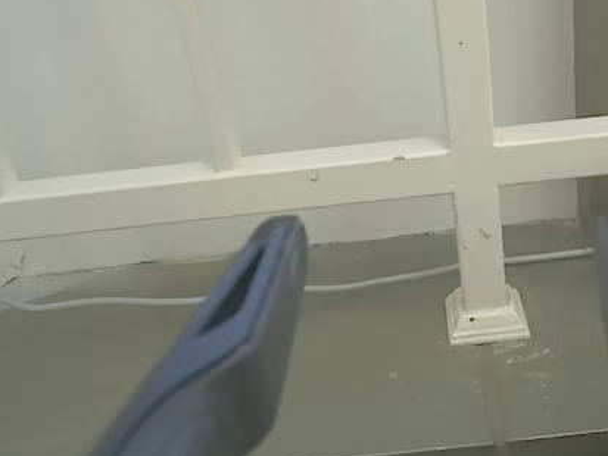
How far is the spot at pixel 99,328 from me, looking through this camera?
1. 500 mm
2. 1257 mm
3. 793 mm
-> 3
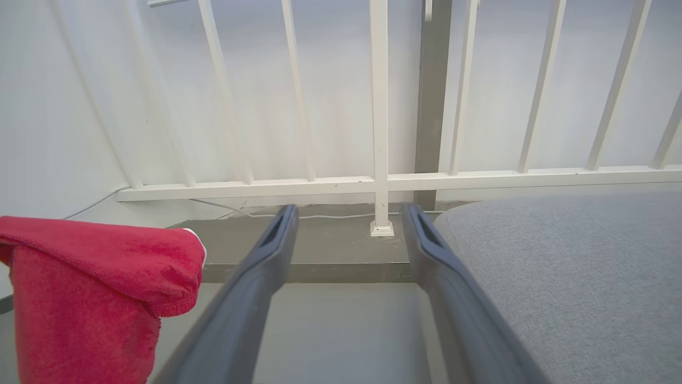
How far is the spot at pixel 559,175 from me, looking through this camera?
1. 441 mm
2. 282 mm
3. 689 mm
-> 3
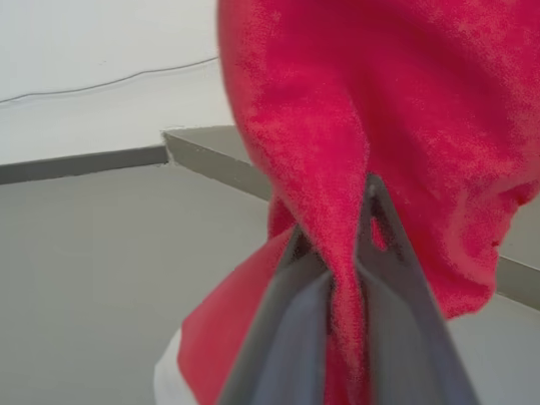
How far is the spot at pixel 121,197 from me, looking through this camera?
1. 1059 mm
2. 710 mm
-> 1
